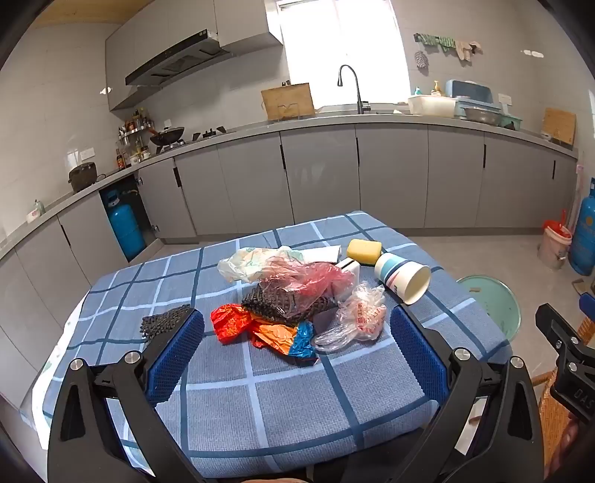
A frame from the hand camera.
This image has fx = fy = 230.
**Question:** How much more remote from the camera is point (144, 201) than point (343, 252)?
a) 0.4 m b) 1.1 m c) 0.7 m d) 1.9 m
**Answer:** b

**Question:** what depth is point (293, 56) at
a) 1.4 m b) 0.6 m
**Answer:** a

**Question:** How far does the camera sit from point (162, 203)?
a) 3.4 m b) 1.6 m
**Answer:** b

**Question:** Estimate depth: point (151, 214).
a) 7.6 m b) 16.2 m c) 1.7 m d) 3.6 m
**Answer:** c

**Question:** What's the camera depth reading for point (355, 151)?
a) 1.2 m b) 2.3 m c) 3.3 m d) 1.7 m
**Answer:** a

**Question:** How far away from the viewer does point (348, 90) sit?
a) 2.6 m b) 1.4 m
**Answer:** b

